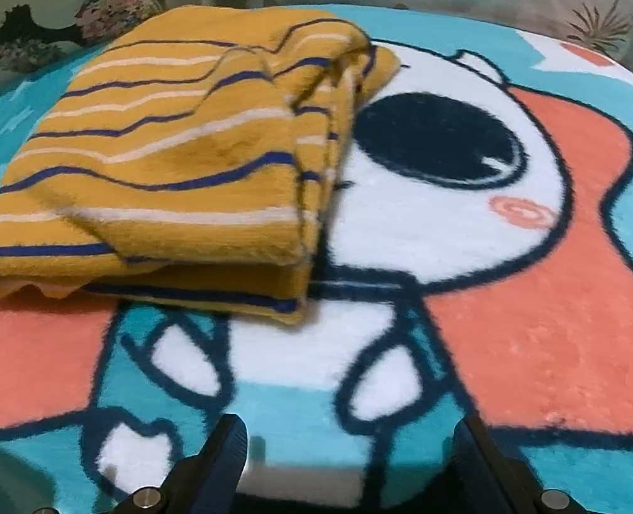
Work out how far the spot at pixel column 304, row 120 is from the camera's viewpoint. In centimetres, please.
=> 17.1 centimetres, roughly.
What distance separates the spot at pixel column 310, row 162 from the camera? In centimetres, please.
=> Approximately 15.9 centimetres.
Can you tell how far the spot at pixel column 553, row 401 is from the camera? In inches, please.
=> Roughly 5.1 inches from the viewpoint.
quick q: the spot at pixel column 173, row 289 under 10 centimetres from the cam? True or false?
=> false
